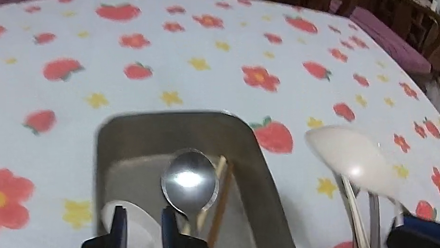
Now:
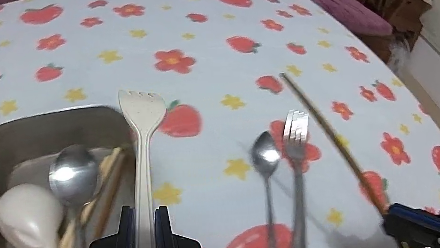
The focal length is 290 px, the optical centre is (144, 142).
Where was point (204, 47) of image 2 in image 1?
[284, 68]
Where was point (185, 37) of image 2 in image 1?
[266, 56]
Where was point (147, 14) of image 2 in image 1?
[226, 28]
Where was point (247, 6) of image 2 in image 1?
[314, 32]
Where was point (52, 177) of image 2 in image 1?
[168, 180]
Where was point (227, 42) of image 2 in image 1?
[303, 66]
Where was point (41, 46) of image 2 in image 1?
[124, 43]
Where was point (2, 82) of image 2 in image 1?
[85, 74]
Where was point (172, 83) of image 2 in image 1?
[262, 99]
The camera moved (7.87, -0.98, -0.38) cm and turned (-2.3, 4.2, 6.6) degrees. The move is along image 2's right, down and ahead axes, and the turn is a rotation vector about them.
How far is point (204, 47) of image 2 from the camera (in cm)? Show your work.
In image 1: (284, 68)
Lens distortion: too large to triangulate
Estimated depth ~ 39.5 cm
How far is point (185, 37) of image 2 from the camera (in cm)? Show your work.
In image 1: (266, 56)
Lens distortion: too large to triangulate
Estimated depth ~ 41.0 cm
